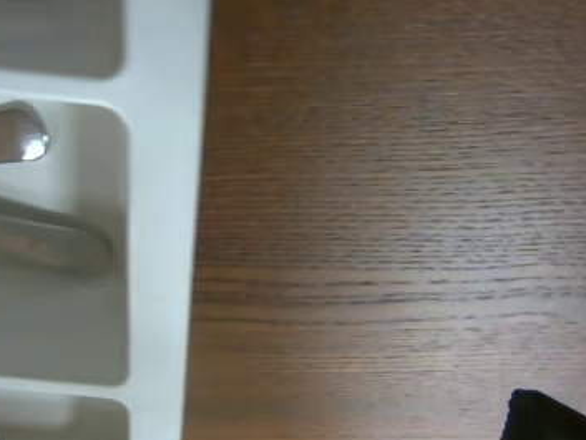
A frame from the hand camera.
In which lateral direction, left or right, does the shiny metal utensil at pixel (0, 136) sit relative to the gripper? left
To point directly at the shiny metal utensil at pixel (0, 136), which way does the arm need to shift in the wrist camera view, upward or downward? up
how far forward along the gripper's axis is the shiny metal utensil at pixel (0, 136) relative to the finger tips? approximately 0.104m
